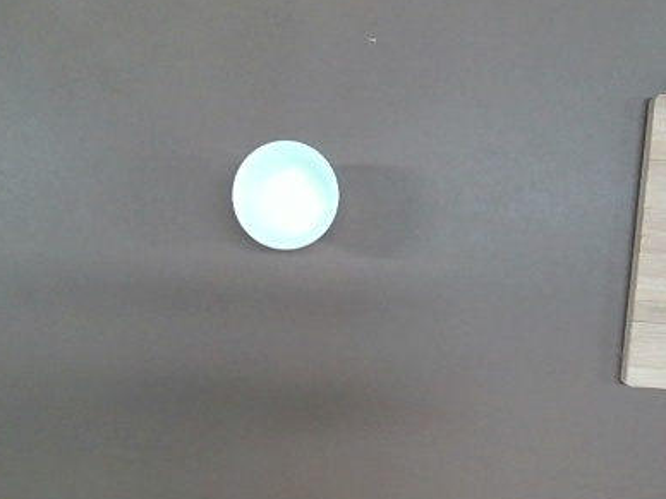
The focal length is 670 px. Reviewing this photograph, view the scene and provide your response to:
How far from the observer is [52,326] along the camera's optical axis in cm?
60.3

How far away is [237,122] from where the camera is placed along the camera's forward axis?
574mm

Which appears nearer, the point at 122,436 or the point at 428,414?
the point at 428,414

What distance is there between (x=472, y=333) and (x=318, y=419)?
6.03 inches

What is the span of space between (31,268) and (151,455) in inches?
7.57

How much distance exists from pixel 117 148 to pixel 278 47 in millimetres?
160

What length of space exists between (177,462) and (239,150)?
278mm

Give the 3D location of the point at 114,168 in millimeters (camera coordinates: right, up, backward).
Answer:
(-182, 66, -590)

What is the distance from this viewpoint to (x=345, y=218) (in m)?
0.564

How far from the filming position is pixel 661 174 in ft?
1.689

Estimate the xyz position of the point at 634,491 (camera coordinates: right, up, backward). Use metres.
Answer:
(0.262, -0.210, -0.536)

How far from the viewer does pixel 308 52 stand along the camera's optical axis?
1.849 feet

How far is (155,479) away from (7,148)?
0.311 meters

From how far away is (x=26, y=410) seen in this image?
609 mm

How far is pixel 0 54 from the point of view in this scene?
0.599 metres

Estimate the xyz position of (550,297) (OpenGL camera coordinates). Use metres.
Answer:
(0.183, -0.040, -0.542)

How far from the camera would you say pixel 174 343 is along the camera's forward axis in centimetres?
58.8

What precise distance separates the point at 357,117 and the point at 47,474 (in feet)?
1.373

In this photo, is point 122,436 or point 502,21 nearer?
point 502,21

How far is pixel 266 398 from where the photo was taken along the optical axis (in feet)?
1.897

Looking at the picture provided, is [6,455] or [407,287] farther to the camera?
[6,455]
